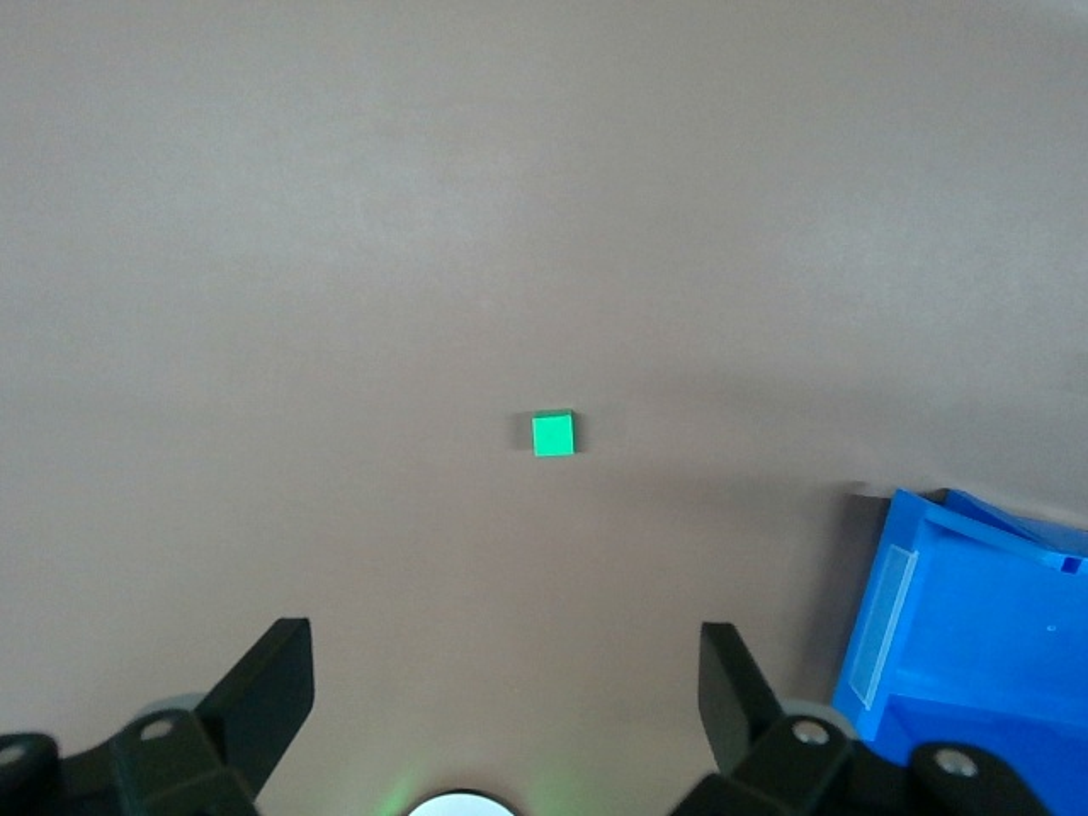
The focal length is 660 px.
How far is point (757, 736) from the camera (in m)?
0.113
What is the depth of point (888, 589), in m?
0.593
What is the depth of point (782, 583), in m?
0.644
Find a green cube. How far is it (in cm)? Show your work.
Location: (555, 434)
Endpoints: (552, 412), (554, 456)
Apparent size = sqrt((554 - 552)^2 + (456 - 412)^2) = 44 px
Real size: about 4.0 cm
Distance from the camera = focal length * real size / apparent size = 660 * 4.0 / 44 = 60.0 cm
